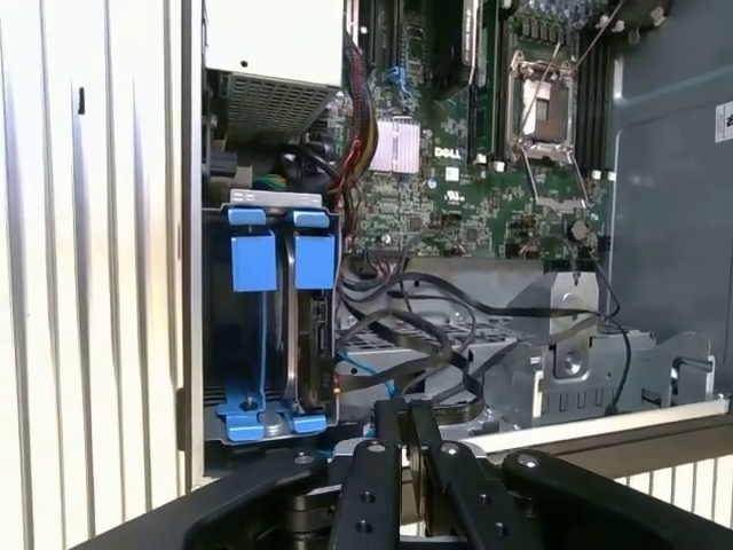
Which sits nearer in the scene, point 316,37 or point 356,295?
point 316,37

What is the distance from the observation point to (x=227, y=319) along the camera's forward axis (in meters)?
0.354

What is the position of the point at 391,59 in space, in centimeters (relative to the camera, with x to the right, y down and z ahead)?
(2.1, -18.5, 37.5)

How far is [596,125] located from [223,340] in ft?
1.347

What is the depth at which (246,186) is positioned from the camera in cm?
26.6

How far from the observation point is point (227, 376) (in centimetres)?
31.5

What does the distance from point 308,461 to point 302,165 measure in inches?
8.81

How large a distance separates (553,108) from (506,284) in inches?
6.95

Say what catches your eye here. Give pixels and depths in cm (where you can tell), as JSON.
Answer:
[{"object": "disk", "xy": [310, 343], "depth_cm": 23.5}, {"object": "thin blue wire", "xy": [355, 364]}]

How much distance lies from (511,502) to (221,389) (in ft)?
0.749

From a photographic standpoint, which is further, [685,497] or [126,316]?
[685,497]

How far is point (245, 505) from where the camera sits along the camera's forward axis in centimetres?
10.0

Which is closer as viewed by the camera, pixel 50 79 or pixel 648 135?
pixel 50 79

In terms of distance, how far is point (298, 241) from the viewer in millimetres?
223

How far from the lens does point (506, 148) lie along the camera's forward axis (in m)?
0.419

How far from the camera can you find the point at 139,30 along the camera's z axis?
33.3 cm

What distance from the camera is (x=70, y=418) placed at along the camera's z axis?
1.091ft

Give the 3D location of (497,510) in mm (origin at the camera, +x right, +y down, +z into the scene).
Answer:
(27, 46, 91)
